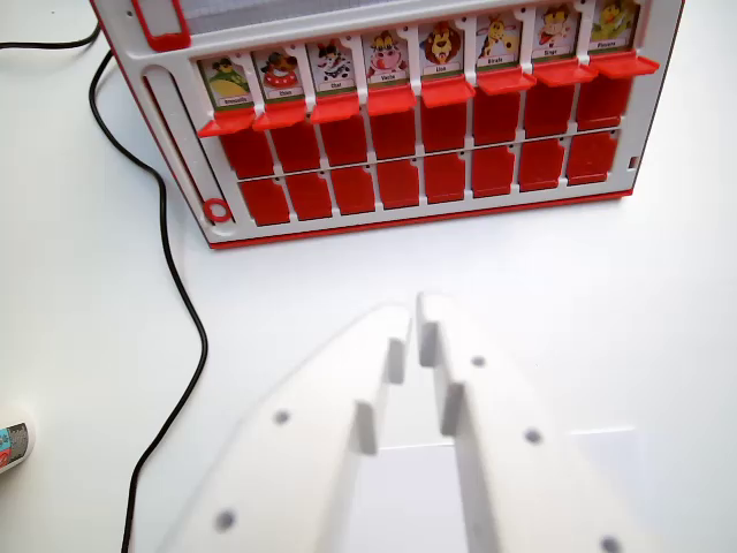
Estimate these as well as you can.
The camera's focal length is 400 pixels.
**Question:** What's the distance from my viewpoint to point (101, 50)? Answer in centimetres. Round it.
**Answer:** 34

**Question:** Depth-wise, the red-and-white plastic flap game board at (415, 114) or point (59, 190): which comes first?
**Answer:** red-and-white plastic flap game board at (415, 114)

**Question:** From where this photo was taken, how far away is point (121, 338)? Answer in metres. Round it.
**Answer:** 0.30

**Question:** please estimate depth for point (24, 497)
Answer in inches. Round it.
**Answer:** 11

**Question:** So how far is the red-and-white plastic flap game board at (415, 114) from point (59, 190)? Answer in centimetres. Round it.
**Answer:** 29

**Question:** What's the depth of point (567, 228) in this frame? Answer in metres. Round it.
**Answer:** 0.29

